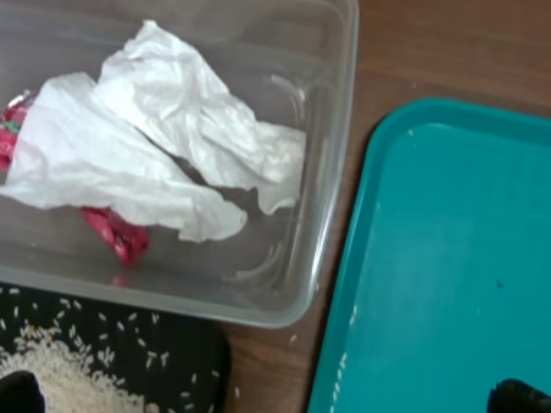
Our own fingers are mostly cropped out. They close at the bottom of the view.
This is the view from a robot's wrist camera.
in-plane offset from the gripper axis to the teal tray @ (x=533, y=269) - 19 cm to the right, 9 cm down
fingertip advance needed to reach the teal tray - 21 cm
